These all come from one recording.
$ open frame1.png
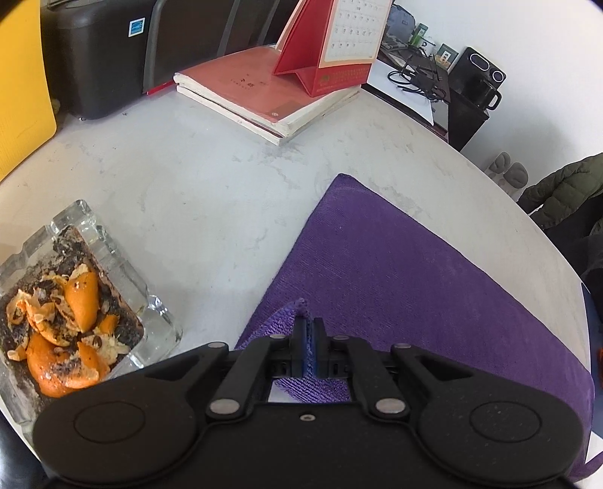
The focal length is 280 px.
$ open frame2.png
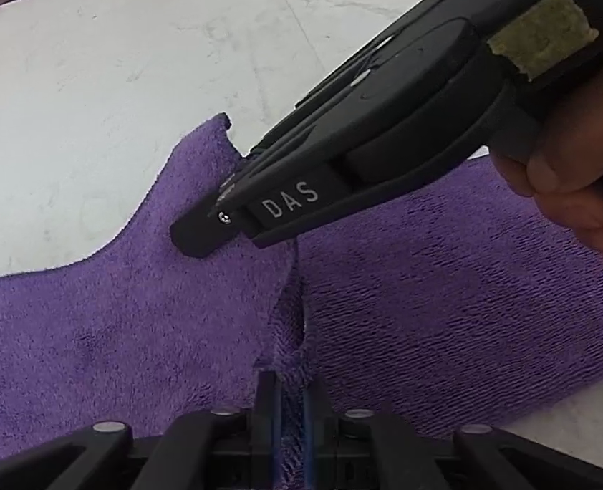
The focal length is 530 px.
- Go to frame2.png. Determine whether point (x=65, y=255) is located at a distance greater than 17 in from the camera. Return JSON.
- {"estimate": false}
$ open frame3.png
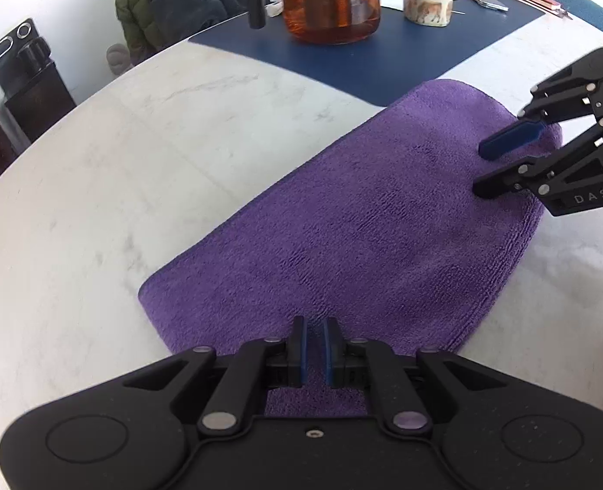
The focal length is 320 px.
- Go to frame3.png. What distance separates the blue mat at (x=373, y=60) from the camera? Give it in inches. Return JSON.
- {"estimate_in": 12.4}
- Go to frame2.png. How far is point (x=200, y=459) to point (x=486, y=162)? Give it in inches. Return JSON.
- {"estimate_in": 10.5}
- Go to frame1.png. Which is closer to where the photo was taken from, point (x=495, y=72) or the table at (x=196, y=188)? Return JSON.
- {"estimate": "table at (x=196, y=188)"}
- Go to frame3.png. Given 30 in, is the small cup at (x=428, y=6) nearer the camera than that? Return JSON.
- {"estimate": true}
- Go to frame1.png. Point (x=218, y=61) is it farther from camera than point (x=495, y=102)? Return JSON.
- {"estimate": false}
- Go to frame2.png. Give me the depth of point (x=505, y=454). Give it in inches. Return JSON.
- {"estimate_in": 3.3}
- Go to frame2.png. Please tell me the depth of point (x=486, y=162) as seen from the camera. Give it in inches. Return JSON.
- {"estimate_in": 11.9}
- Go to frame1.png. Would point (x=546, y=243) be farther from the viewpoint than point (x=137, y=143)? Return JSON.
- {"estimate": true}
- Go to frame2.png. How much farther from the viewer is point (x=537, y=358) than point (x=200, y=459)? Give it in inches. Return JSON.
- {"estimate_in": 5.6}
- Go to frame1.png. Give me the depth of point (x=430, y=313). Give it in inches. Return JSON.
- {"estimate_in": 9.7}
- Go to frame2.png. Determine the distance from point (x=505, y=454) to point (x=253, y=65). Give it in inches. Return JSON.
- {"estimate_in": 13.8}
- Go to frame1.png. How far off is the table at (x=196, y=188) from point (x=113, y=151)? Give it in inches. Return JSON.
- {"estimate_in": 4.5}
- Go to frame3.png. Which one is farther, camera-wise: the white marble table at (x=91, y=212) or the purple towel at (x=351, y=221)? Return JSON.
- {"estimate": "white marble table"}
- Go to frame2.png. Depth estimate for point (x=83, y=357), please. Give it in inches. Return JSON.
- {"estimate_in": 8.9}
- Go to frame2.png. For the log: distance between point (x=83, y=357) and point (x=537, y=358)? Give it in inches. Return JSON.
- {"estimate_in": 8.3}
